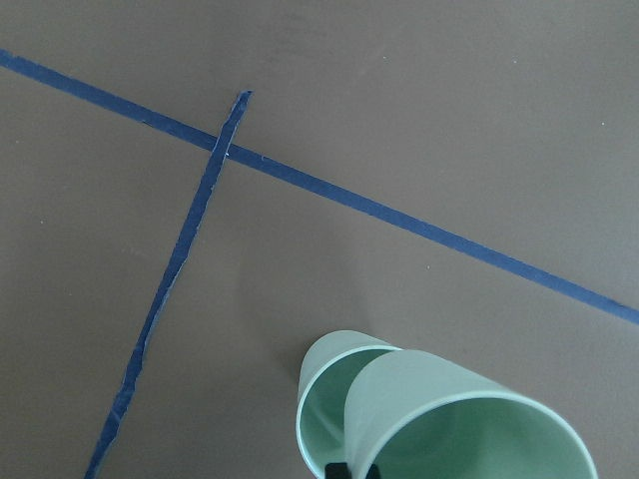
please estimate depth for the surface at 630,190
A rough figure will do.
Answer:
0.33 metres
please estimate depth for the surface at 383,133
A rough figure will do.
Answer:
0.31 metres
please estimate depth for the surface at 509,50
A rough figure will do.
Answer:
0.32 metres
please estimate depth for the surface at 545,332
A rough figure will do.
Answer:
0.33 metres
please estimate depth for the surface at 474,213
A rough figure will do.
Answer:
0.32 metres
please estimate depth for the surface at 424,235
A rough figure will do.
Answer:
0.31 metres
